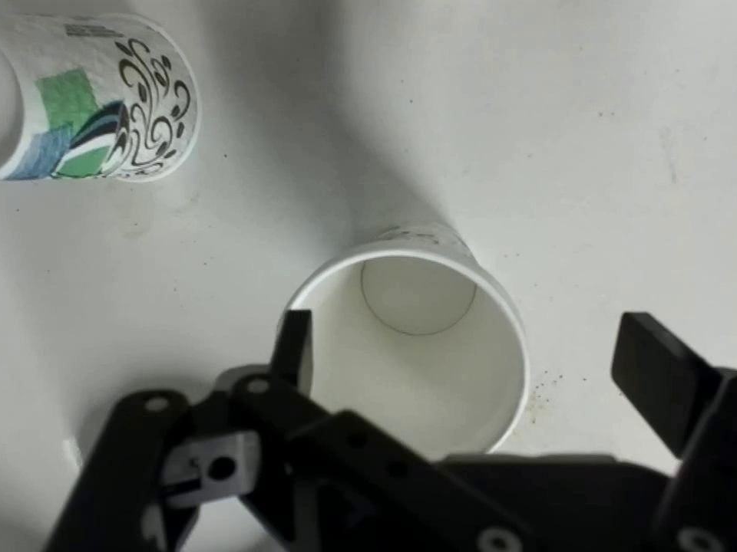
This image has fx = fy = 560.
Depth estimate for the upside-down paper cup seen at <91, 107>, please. 9.0 inches
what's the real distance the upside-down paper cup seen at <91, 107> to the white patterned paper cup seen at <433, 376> 7.5 inches
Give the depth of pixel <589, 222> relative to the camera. 11.5 inches
